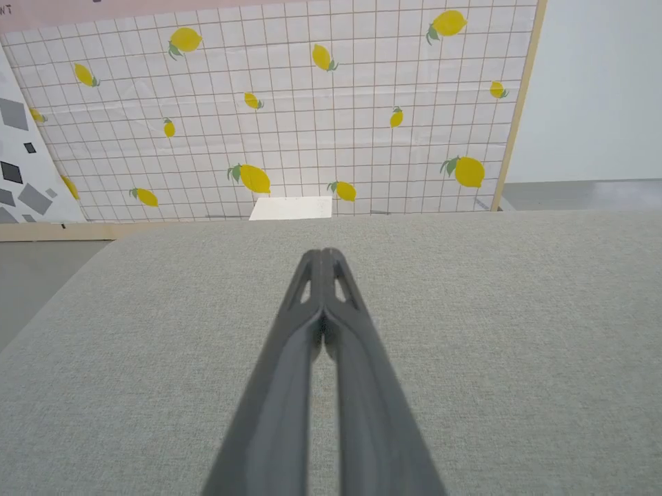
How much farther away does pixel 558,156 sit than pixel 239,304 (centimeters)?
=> 76.7
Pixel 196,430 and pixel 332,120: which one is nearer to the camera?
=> pixel 196,430
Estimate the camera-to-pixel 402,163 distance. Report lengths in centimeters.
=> 91.2
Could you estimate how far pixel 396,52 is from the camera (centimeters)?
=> 75.3
